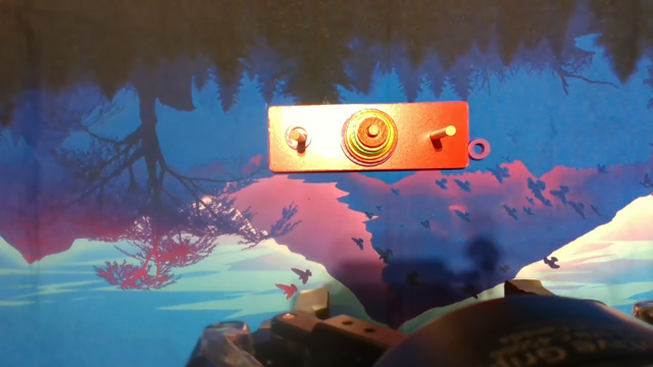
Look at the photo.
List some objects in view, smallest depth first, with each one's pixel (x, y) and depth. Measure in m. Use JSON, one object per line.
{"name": "red peg board", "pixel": [302, 139], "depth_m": 0.410}
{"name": "purple ring", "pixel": [484, 143], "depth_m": 0.417}

